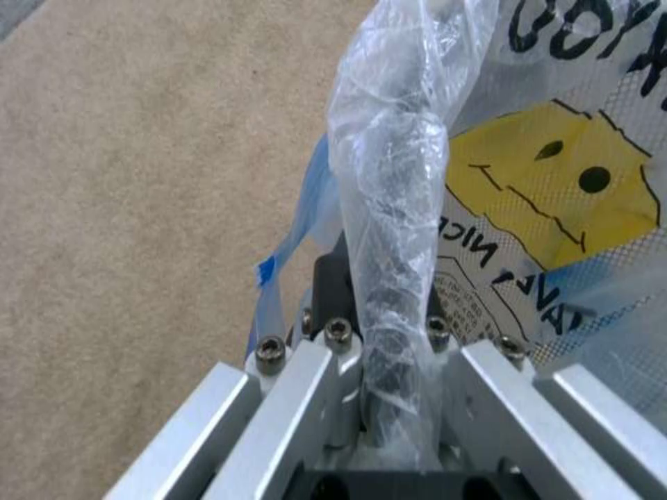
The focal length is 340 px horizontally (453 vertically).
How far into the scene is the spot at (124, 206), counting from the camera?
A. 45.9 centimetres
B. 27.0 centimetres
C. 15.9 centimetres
A.
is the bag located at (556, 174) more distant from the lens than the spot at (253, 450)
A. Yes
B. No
A.
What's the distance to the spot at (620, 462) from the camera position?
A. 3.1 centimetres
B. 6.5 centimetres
B.
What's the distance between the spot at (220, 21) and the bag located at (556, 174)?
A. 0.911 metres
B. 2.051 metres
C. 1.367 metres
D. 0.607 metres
D.
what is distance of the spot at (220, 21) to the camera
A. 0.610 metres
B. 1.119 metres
A.
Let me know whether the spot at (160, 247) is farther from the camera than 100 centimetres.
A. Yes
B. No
B.
